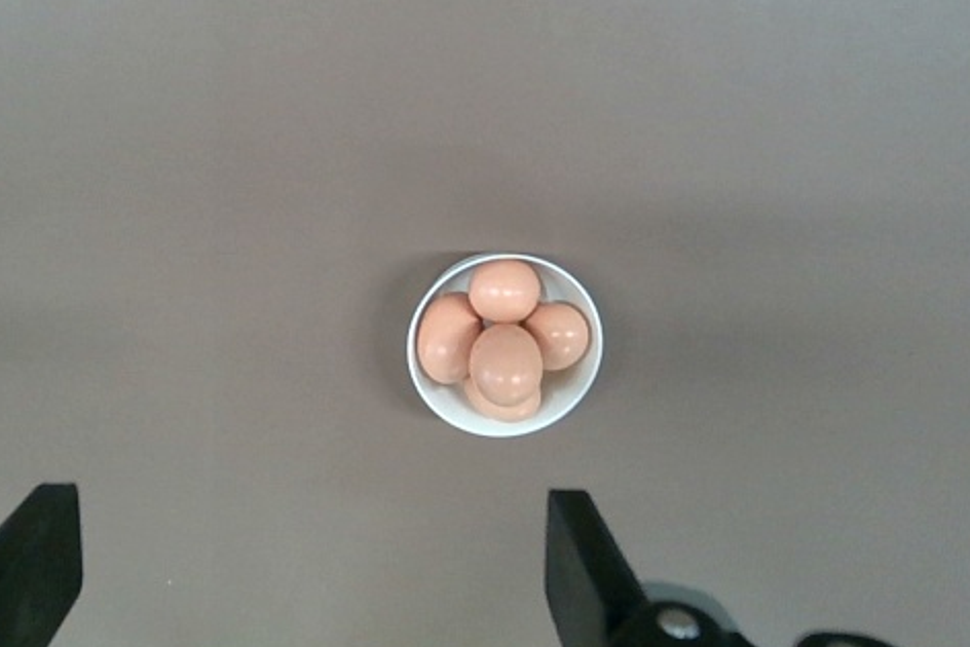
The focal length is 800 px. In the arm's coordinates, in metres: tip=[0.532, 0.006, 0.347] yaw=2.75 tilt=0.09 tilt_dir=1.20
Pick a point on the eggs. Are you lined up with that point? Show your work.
Eggs: pixel (508, 354)
Going straight down, the gripper lands at: (349, 196)
Gap right in the picture ≈ 0.090 m
Gap up in the picture ≈ -0.079 m
Picture right, in the arm's axes = (cos(yaw), sin(yaw)) = (cos(2.75), sin(2.75)) = (-0.924, 0.382)
Picture up, in the arm's axes = (-sin(yaw), cos(yaw)) = (-0.382, -0.924)
Move = gap right × picture right + gap up × picture up = 0.090 × (-0.924, 0.382) + (-0.079) × (-0.382, -0.924) = (-0.053, 0.107) m
Target = tip + move = (0.532, 0.006) + (-0.053, 0.107) = (0.479, 0.113) m
Distance to move = √((-0.053)² + 0.107²) = 0.119 m
Lined up (within 0.02 m)? 0.119 ≥ 0.02, so no
